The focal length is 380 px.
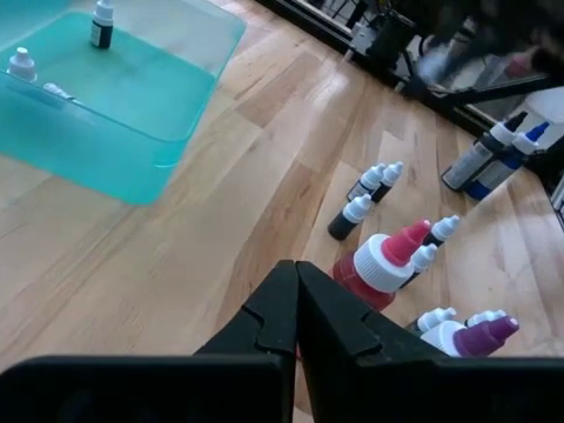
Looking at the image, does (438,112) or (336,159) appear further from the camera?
(438,112)

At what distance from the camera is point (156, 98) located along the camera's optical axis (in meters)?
0.356

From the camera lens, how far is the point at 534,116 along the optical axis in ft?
1.558

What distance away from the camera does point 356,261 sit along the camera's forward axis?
0.617ft

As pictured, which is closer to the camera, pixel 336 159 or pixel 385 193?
pixel 385 193

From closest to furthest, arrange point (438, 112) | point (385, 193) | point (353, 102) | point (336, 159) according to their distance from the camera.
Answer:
point (385, 193) → point (336, 159) → point (353, 102) → point (438, 112)

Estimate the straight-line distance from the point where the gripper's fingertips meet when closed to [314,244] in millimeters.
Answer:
204

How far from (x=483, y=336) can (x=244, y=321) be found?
0.126 meters

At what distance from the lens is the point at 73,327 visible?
7.39 inches

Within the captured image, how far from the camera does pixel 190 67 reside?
424 millimetres

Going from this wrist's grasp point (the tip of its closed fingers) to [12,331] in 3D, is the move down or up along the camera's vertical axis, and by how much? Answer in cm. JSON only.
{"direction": "down", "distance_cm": 3.8}

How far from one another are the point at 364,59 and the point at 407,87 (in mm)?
93

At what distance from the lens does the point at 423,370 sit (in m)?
0.040

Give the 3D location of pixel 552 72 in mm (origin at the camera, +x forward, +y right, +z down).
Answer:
(337, 234, -120)

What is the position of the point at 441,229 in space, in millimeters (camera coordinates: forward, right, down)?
(340, 140, 16)

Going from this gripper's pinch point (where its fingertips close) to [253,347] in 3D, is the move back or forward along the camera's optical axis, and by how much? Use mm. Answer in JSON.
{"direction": "back", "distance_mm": 51}

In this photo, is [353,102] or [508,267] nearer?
[508,267]

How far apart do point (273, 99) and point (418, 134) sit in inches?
10.19

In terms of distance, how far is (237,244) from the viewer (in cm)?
27.6

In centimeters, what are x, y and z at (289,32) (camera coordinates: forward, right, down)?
(65.8, 1.3, -31.0)

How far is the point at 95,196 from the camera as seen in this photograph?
248mm

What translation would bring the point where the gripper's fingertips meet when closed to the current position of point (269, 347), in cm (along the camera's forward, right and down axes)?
(-5.1, -0.7, 0.1)

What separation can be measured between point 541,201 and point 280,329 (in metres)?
0.705

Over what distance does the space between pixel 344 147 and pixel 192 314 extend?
297 millimetres

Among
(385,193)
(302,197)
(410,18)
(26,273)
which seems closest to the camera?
(26,273)

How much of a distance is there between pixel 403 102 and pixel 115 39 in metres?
0.469

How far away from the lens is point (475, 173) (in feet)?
1.607
